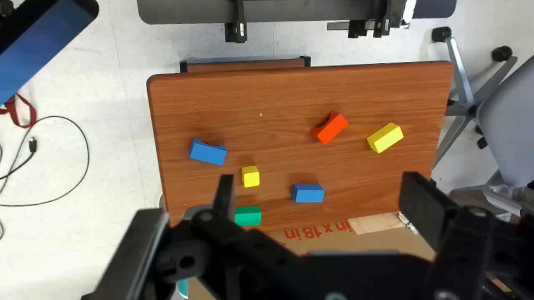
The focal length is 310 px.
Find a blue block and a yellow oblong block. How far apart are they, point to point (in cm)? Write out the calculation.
Blue block: pixel (307, 194), depth: about 64.1 cm
Yellow oblong block: pixel (386, 138), depth: about 63.9 cm
Gap across the image: about 20.1 cm
Depth gap = 64.1 - 63.9 = 0.2 cm
Distance = sqrt(gap across the image^2 + depth gap^2) = sqrt(20.1^2 + 0.2^2) = 20.1 cm
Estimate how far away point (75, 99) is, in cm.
114.2
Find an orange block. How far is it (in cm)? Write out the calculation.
Pixel: (331, 127)
Edge pixels: (317, 139), (342, 115)
Size in the image = sqrt((342 - 317)^2 + (139 - 115)^2) = 35 px
Physical size: about 6.7 cm
Distance = focal length * physical size / size in the image = 310 * 6.7 / 35 = 59.3 cm
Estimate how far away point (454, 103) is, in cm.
150.2
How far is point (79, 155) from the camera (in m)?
1.220
